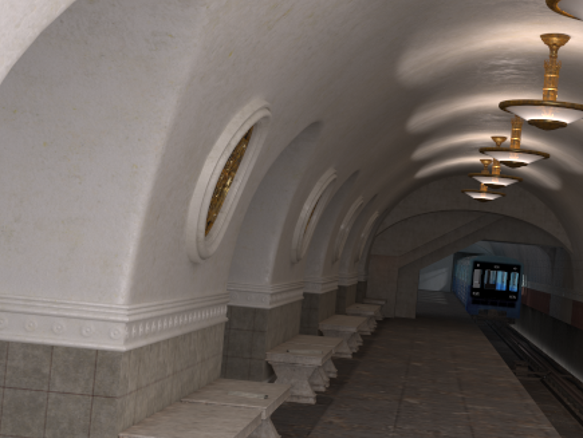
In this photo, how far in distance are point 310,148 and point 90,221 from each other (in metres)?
5.48

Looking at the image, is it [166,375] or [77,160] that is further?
[166,375]

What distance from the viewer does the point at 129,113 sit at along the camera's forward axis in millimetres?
6523

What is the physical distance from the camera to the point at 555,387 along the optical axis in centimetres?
2712

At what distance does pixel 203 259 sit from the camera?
845cm

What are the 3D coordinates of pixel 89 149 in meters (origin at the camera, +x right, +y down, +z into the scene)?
(-1.10, -0.38, 6.67)

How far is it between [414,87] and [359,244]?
12.4 m

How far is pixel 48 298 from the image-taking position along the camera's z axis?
22.3 feet

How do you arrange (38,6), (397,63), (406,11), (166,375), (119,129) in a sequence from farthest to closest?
(397,63) > (406,11) > (166,375) > (119,129) > (38,6)

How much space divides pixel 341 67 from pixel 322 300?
957 centimetres

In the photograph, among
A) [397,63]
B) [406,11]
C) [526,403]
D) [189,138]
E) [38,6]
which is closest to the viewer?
[38,6]

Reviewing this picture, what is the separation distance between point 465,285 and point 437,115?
32.9 meters

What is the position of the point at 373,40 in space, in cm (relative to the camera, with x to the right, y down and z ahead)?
(67, -146, 977)

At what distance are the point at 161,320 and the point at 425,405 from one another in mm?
6378

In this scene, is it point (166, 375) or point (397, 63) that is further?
point (397, 63)

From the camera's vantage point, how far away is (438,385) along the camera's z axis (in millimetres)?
15707

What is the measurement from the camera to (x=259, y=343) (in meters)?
12.7

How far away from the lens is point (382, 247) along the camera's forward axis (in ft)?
105

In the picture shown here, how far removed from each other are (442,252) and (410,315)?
1999mm

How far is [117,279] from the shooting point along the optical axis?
6759 millimetres

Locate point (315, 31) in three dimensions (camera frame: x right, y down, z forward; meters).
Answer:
(0.17, -1.28, 8.13)

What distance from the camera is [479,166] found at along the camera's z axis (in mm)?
28165

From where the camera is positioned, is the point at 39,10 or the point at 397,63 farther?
the point at 397,63
